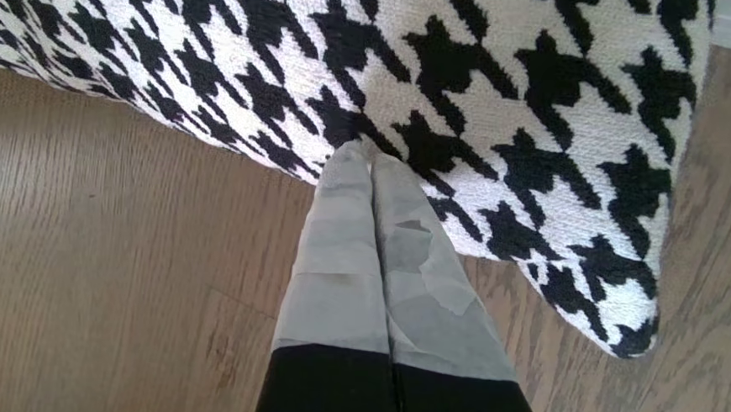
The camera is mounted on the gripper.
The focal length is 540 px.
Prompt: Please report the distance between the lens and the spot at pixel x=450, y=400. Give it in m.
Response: Approx. 0.072 m.

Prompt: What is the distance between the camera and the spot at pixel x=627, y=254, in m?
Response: Approx. 0.124 m.

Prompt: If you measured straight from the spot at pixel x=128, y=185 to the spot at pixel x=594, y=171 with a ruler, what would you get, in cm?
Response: Approx. 32.1 cm.

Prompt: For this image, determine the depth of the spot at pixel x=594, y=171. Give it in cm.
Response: Approx. 11.4 cm.

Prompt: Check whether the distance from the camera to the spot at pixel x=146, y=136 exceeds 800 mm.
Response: No.

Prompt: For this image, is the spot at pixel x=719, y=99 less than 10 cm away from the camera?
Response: No.

